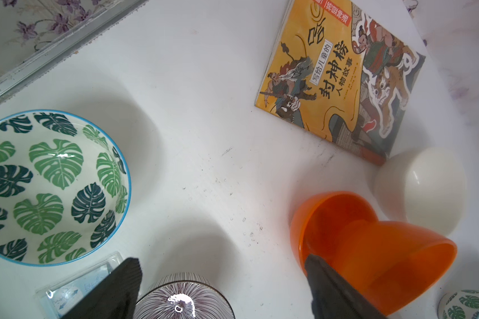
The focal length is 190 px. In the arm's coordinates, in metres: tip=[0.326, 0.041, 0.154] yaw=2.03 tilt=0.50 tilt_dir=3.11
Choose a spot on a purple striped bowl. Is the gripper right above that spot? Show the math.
Purple striped bowl: at (182, 304)
Spot straight below the gripper: (195, 196)
Error right in the picture: about -0.017 m
Error up in the picture: about -0.115 m
Picture right, in the arm's axes = (cos(yaw), sin(yaw)) = (cos(2.03), sin(2.03)) = (-0.443, 0.896)
Picture up, in the arm's axes = (-sin(yaw), cos(yaw)) = (-0.896, -0.443)
Move = error right * picture right + error up * picture up = -0.017 * (-0.443, 0.896) + (-0.115) * (-0.896, -0.443) = (0.111, 0.036) m
New position = tip + move = (0.326, 0.041) + (0.111, 0.036) = (0.437, 0.077) m
Distance to move = sqrt(0.111^2 + 0.036^2) = 0.117 m
Lined up (within 0.02 m)? 0.117 >= 0.02, so no
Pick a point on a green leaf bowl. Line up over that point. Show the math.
Green leaf bowl: at (42, 187)
Spot straight below the gripper: (195, 196)
Error right in the picture: about -0.153 m
Error up in the picture: about 0.020 m
Picture right, in the arm's axes = (cos(yaw), sin(yaw)) = (cos(2.03), sin(2.03)) = (-0.443, 0.896)
Picture up, in the arm's axes = (-sin(yaw), cos(yaw)) = (-0.896, -0.443)
Move = error right * picture right + error up * picture up = -0.153 * (-0.443, 0.896) + 0.020 * (-0.896, -0.443) = (0.050, -0.146) m
New position = tip + move = (0.326, 0.041) + (0.050, -0.146) = (0.376, -0.105) m
Distance to move = sqrt(0.050^2 + (-0.146)^2) = 0.154 m
Lined up to begin with (within 0.02 m)? 0.154 >= 0.02, so no
